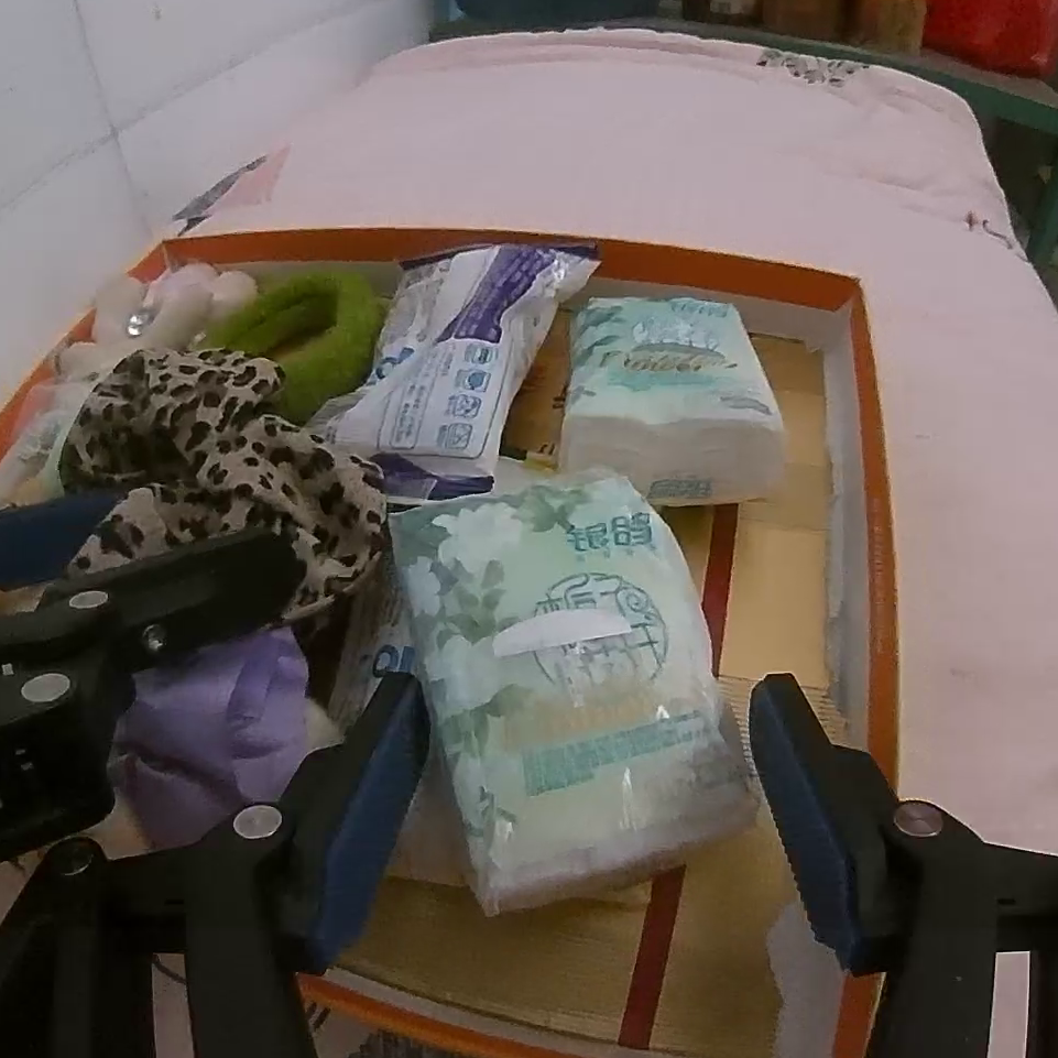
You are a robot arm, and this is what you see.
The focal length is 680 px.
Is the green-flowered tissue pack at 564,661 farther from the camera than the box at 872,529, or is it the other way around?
box
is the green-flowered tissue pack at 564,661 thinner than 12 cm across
Yes
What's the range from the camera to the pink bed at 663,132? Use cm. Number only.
37.1
